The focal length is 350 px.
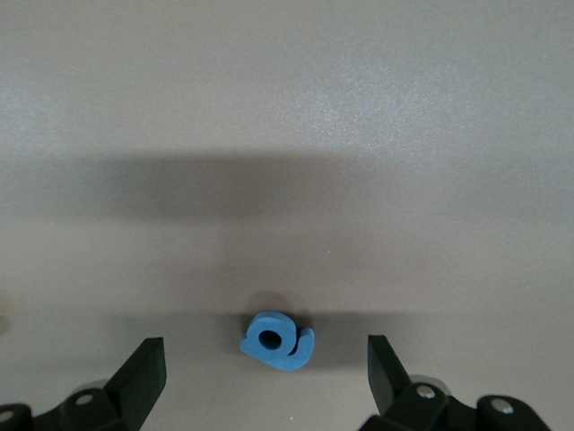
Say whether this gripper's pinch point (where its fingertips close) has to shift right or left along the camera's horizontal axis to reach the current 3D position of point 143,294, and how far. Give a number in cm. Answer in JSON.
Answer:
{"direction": "left", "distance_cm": 6.0}

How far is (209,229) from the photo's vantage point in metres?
0.161

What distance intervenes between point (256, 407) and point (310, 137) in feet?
0.453

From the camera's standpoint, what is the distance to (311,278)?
16.4 centimetres

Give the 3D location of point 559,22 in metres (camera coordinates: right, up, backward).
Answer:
(0.110, 0.079, -0.141)

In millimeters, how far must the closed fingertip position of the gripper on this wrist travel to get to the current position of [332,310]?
35

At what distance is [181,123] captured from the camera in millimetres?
152

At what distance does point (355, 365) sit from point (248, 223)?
0.292ft

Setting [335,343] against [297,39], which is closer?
[297,39]

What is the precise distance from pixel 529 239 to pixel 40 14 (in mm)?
236

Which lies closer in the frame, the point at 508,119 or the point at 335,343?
the point at 508,119

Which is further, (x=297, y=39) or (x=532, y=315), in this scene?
(x=532, y=315)

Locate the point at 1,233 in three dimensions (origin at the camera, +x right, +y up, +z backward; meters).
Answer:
(-0.137, -0.008, -0.163)

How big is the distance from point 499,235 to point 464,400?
8.7cm

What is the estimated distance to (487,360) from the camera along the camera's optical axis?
0.170 m

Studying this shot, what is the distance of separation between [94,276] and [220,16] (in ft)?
0.432

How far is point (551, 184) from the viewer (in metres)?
0.153

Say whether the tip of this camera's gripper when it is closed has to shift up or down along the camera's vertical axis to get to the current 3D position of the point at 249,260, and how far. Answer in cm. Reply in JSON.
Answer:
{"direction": "up", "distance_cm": 3.9}

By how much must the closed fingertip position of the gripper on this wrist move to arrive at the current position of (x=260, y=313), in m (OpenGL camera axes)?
(-0.003, 0.013, -0.003)

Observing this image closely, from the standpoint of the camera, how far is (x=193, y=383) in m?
0.176

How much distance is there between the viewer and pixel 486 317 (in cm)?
16.6

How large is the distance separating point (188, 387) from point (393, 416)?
0.400 ft

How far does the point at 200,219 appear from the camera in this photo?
16.0 centimetres

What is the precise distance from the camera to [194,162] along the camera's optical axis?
15.5cm

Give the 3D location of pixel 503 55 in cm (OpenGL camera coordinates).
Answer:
(9.0, 6.8, -14.4)
